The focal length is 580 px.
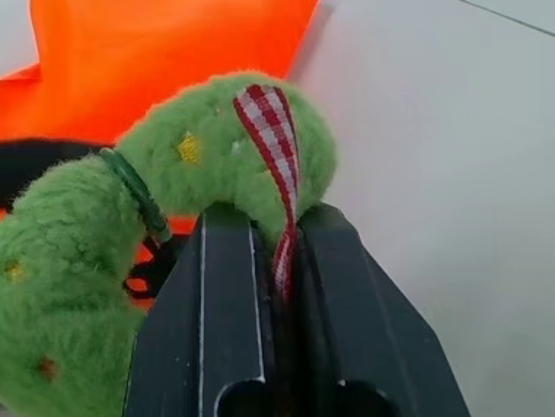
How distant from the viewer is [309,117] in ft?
0.327

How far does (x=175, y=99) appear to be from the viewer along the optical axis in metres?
0.101

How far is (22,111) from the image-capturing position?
0.851 ft

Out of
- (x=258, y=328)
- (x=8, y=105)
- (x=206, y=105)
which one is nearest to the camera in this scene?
(x=258, y=328)

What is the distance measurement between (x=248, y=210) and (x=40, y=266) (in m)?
0.034

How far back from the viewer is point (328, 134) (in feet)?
0.341

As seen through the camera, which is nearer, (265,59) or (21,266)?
(21,266)

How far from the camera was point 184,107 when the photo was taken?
0.322 feet

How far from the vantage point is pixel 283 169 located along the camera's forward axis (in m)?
0.092

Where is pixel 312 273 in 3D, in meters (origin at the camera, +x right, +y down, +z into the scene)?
(0.004, 0.008, 0.075)

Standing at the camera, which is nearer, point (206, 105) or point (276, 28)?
point (206, 105)

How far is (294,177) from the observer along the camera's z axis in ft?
0.306

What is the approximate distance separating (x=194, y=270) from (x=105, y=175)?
0.028 m

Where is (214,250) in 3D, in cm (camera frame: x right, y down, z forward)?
(-0.9, 0.6, 8.3)

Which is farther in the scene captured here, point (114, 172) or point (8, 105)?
point (8, 105)

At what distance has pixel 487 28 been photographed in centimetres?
28.5

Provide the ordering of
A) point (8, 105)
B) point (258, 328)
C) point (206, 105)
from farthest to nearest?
1. point (8, 105)
2. point (206, 105)
3. point (258, 328)

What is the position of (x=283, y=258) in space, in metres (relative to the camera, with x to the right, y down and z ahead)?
(0.001, 0.007, 0.084)

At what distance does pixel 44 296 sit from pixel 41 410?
1.8cm

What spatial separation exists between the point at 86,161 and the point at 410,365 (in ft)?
0.214

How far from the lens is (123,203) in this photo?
0.097 metres

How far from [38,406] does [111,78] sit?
185mm
